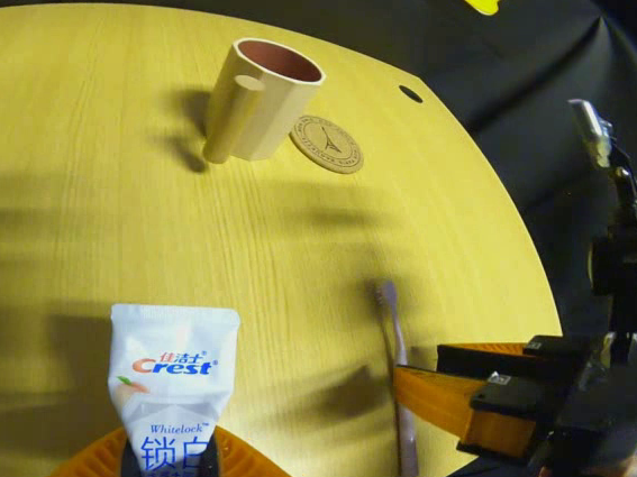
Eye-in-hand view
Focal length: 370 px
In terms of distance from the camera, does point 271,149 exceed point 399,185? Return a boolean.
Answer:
false
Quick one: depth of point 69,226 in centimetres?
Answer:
18.8
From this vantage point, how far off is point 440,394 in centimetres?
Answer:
20.9
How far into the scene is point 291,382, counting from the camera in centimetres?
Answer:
22.0
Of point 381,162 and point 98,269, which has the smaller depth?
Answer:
point 98,269
